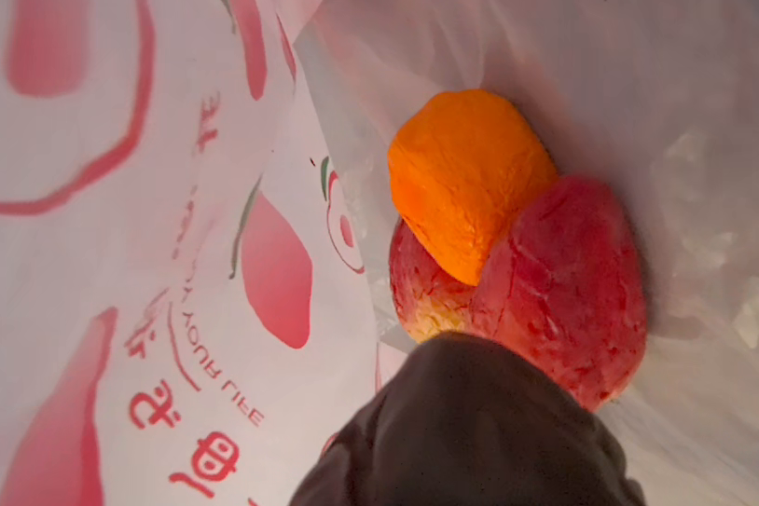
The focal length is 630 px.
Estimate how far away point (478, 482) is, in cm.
7.8
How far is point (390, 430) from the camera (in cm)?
8.6
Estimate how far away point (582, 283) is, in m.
0.16
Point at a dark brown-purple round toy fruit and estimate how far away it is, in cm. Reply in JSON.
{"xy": [470, 495], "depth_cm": 7.8}
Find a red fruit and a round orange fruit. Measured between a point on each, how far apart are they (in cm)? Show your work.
Red fruit: pixel (568, 292), depth ≈ 16.2 cm
Round orange fruit: pixel (464, 180), depth ≈ 17.9 cm
Offset in the image plane ≈ 3.9 cm
Depth offset = 17.9 - 16.2 = 1.7 cm
Straight-line distance = √(offset in the image plane² + depth offset²) = √(3.9² + 1.7²) = 4.3 cm
